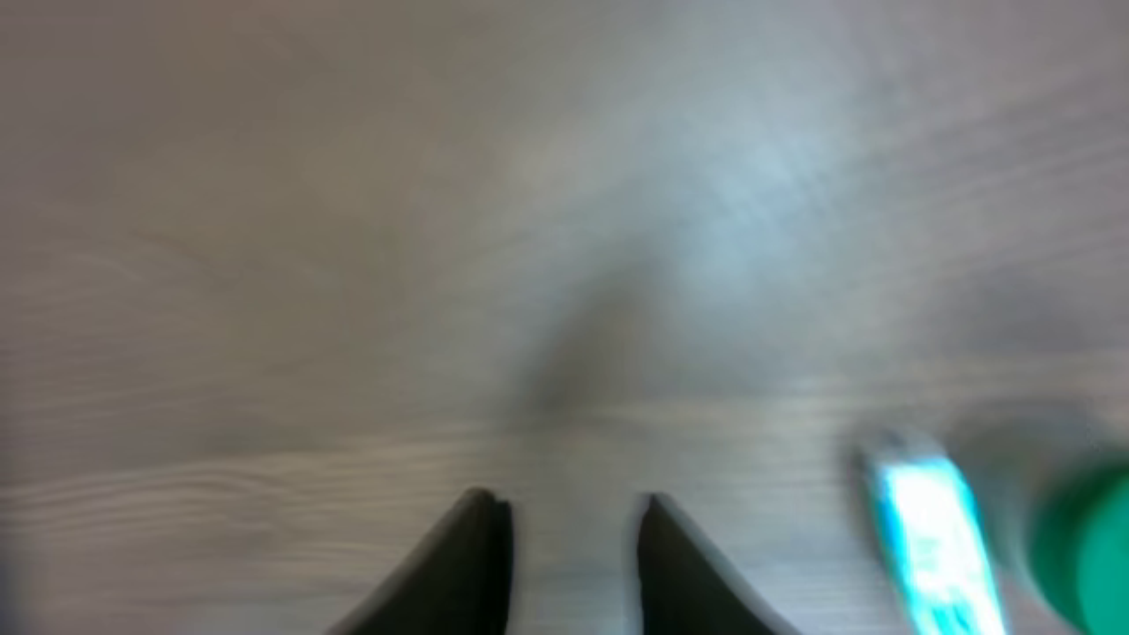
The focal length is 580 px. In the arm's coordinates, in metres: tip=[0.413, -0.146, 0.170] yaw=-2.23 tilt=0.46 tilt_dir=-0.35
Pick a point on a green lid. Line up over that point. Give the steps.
Green lid: pixel (1085, 540)
Spot straight below the gripper: (620, 385)
Offset right in the image: about 0.139 m
Offset up in the image: about -0.030 m
Image right, in the arm's axes = (cos(yaw), sin(yaw)) = (cos(-2.23), sin(-2.23)) = (-0.612, -0.790)
Image up, in the arm's axes = (-sin(yaw), cos(yaw)) = (0.790, -0.612)
Move = offset right * image right + offset up * image up = 0.139 * (-0.612, -0.790) + (-0.030) * (0.790, -0.612) = (-0.109, -0.091) m
Goal = tip + move = (0.413, -0.146) + (-0.109, -0.091) = (0.304, -0.237) m
Distance to move = sqrt((-0.109)^2 + (-0.091)^2) = 0.142 m
Already lined up (within 0.02 m)? 0.142 >= 0.02, so no
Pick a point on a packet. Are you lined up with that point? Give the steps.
Packet: pixel (927, 528)
Spot straight below the gripper: (620, 385)
Offset right in the image: about 0.113 m
Offset up in the image: about -0.043 m
Image right, in the arm's axes = (cos(yaw), sin(yaw)) = (cos(-2.23), sin(-2.23)) = (-0.612, -0.790)
Image up, in the arm's axes = (-sin(yaw), cos(yaw)) = (0.790, -0.612)
Move = offset right * image right + offset up * image up = 0.113 * (-0.612, -0.790) + (-0.043) * (0.790, -0.612) = (-0.103, -0.063) m
Goal = tip + move = (0.413, -0.146) + (-0.103, -0.063) = (0.310, -0.209) m
Distance to move = sqrt((-0.103)^2 + (-0.063)^2) = 0.121 m
Lined up (within 0.02 m)? 0.121 >= 0.02, so no
